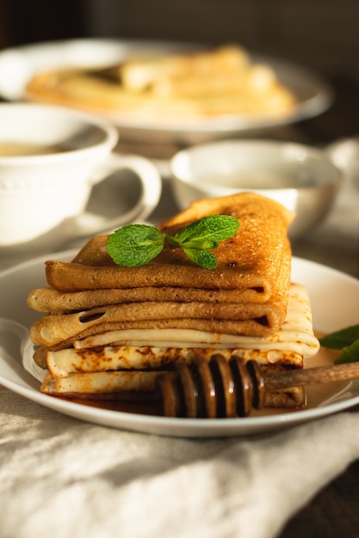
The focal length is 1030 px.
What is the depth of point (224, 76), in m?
0.78
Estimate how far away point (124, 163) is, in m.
0.54
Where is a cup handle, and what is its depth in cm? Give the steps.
Pixel: (141, 204)
Endpoints: (80, 235), (153, 164)
Apparent size = √((153 − 80)² + (235 − 164)²) = 102 px
Real size ≈ 5.4 cm
Depth = focal length × real size / apparent size = 1030 × 5.4 / 102 = 54.5 cm
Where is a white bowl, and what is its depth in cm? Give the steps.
Pixel: (259, 176)
Endpoints: (170, 164), (338, 186)
Apparent size = √((338 − 170)² + (186 − 164)²) = 169 px
Real size ≈ 9.6 cm
Depth = focal length × real size / apparent size = 1030 × 9.6 / 169 = 58.5 cm
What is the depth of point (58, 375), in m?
0.40
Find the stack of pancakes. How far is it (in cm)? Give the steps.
Pixel: (172, 307)
Endpoints: (35, 343), (301, 286)
Apparent size = √((301 − 35)² + (343 − 286)²) = 272 px
Real size ≈ 10.5 cm
Depth = focal length × real size / apparent size = 1030 × 10.5 / 272 = 39.8 cm
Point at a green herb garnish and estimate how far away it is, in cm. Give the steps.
Pixel: (187, 239)
Endpoints: (108, 249), (235, 232)
Apparent size = √((235 − 108)² + (249 − 232)²) = 128 px
Real size ≈ 5.2 cm
Depth = focal length × real size / apparent size = 1030 × 5.2 / 128 = 41.8 cm
